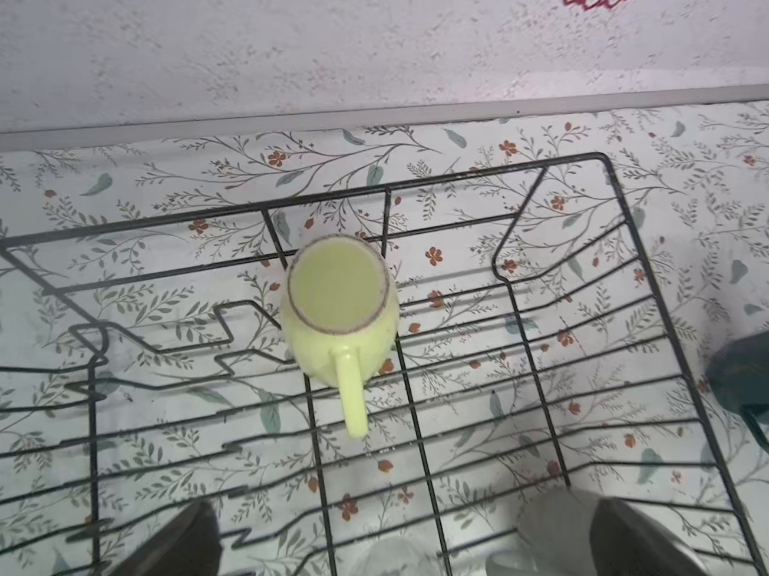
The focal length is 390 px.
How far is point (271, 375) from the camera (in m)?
0.33
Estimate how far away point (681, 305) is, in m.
0.40
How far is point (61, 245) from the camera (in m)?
0.33
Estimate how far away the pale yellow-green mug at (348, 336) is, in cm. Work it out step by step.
True size ≈ 6.4 cm
Endpoints: (282, 322), (391, 345)
Size in pixels = √((391 − 282)² + (345 − 322)²) = 111 px
Depth = focal length × true size ÷ size in pixels = 390 × 6.4 ÷ 111 = 22.5 cm
